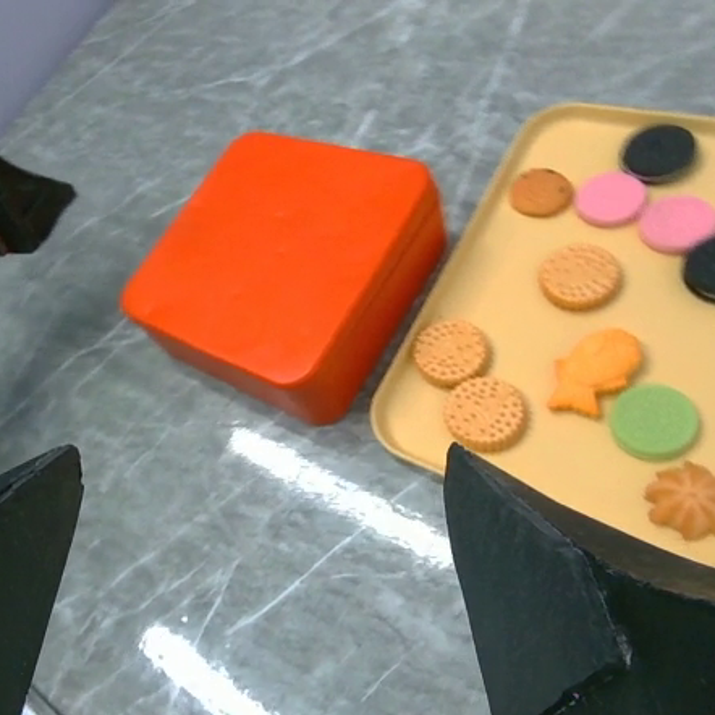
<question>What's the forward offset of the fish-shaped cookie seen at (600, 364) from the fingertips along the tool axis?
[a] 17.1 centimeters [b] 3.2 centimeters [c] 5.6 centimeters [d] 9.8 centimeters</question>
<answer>a</answer>
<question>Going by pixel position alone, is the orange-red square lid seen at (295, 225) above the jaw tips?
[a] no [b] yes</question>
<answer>b</answer>
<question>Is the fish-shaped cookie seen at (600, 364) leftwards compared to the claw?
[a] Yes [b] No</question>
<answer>b</answer>
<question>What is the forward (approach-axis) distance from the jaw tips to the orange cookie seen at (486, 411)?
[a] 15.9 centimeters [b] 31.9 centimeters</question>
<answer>a</answer>
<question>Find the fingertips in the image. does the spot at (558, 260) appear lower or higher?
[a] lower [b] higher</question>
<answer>b</answer>
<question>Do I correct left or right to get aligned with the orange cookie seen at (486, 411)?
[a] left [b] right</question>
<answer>b</answer>
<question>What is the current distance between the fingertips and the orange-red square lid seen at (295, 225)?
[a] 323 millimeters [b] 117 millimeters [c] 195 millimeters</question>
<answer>a</answer>
